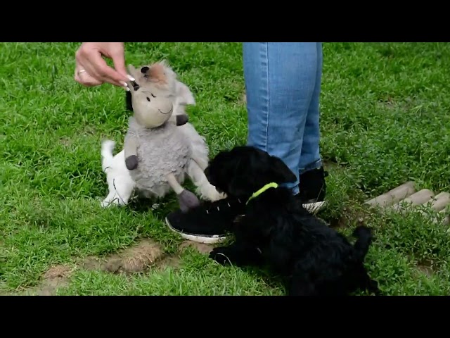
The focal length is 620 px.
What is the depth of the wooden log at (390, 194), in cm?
349.2
